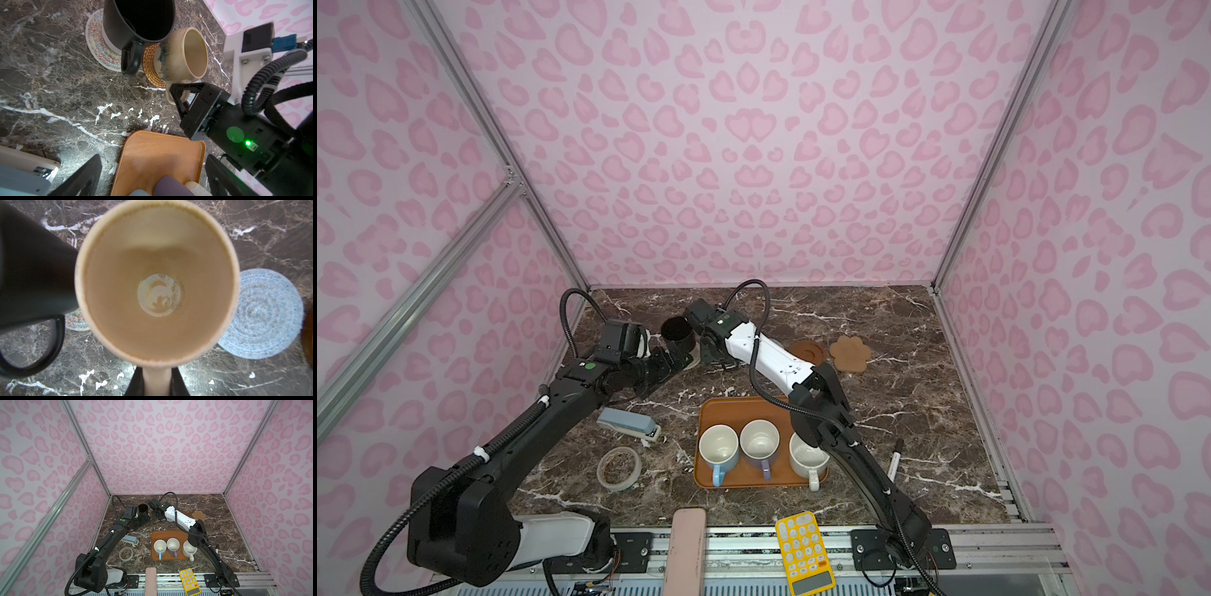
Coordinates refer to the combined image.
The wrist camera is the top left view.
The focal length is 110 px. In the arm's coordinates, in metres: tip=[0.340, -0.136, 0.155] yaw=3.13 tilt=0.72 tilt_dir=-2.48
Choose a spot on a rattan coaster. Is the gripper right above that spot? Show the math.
Rattan coaster: pixel (150, 68)
Going straight down, the gripper lands at: (108, 123)
Error right in the picture ≈ 0.093 m
Error up in the picture ≈ 0.108 m
Picture right, in the arm's axes = (cos(yaw), sin(yaw)) = (cos(3.13), sin(3.13)) = (-1.000, 0.012)
Picture up, in the arm's axes = (-sin(yaw), cos(yaw)) = (-0.012, -1.000)
Move = error right × picture right + error up × picture up = 0.093 × (-1.000, 0.012) + 0.108 × (-0.012, -1.000) = (-0.094, -0.107) m
Target = tip + move = (0.340, -0.136) + (-0.094, -0.107) = (0.246, -0.243) m
Distance to move = √((-0.094)² + (-0.107)²) = 0.142 m
Lined up (within 0.02 m)? 0.142 ≥ 0.02, so no
